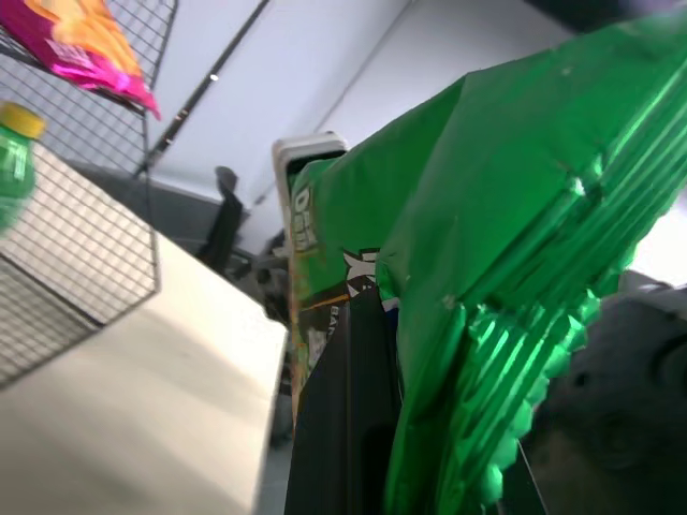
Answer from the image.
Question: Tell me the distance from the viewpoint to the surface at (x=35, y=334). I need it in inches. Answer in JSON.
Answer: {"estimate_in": 14.1}

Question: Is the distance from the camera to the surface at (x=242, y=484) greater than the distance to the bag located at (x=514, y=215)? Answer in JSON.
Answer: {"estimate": true}

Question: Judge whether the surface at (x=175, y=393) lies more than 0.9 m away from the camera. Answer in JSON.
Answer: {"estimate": false}

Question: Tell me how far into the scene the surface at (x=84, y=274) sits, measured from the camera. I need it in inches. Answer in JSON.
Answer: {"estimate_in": 18.8}

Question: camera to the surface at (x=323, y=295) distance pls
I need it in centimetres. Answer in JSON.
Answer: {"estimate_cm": 13.0}

